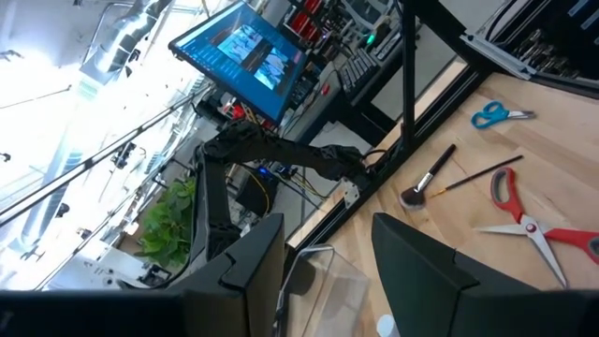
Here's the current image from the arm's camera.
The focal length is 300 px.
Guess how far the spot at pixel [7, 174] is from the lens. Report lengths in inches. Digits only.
126.5
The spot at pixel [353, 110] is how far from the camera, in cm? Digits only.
118.9
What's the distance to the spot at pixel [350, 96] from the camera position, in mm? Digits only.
1135
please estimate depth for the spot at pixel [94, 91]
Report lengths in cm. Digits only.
365.3
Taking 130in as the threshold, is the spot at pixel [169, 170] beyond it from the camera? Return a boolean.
true
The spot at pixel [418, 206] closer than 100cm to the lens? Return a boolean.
true
